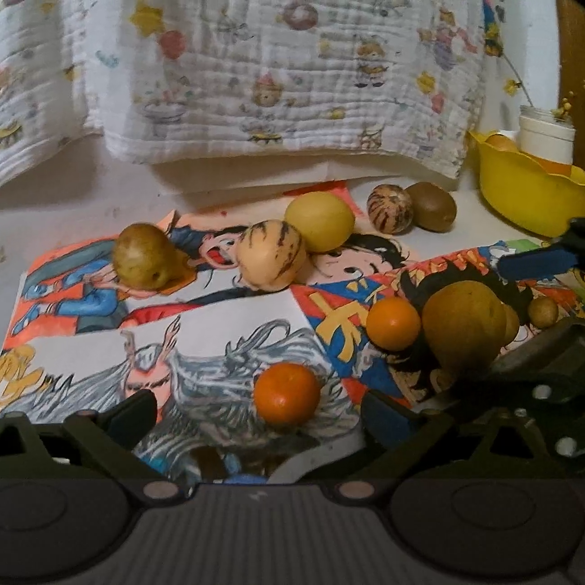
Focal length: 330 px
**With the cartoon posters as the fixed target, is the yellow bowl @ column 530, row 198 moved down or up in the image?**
down

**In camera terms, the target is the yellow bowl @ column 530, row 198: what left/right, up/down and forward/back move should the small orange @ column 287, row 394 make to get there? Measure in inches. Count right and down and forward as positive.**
(12.0, -6.8, 4.8)

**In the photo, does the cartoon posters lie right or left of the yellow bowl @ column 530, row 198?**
left

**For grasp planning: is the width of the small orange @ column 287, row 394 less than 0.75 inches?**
no

